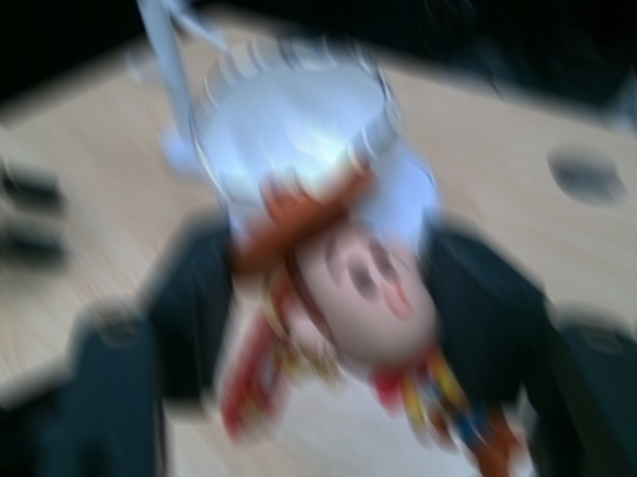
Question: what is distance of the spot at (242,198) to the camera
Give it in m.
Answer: 0.26

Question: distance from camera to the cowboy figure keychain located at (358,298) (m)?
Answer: 0.09

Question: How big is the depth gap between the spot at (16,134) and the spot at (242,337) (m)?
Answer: 0.19

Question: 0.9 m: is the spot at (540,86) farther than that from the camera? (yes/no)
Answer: Yes.

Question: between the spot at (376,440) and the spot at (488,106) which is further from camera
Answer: spot at (488,106)

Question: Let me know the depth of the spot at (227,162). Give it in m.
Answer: 0.32

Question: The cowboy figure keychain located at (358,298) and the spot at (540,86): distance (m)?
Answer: 1.88

